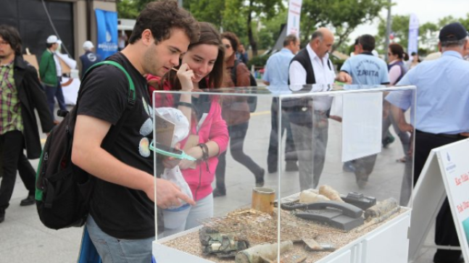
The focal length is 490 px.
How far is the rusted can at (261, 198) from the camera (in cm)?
190.0
